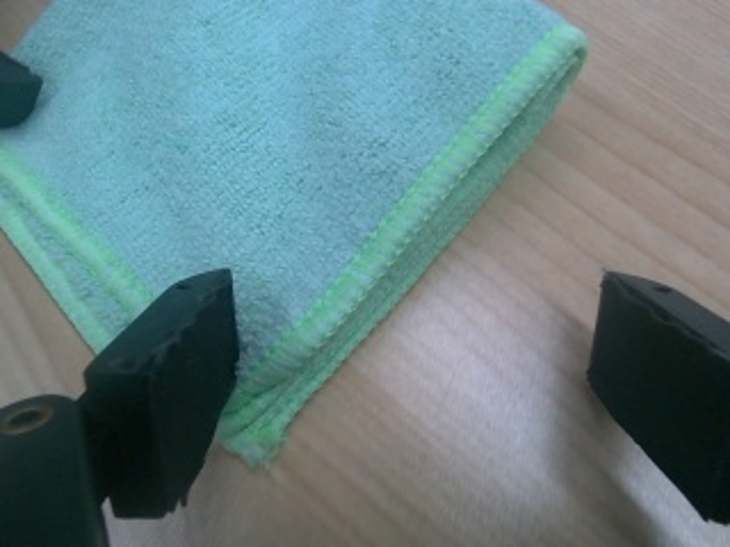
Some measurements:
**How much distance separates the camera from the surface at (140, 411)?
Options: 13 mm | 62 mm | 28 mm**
62 mm

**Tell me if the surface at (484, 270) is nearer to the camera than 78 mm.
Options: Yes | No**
No

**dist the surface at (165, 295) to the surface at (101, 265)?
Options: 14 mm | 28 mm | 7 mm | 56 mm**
28 mm

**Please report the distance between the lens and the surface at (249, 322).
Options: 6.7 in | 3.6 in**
3.6 in

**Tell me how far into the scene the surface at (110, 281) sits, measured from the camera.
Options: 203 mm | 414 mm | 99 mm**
99 mm

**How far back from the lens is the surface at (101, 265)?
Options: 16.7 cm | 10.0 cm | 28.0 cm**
10.0 cm

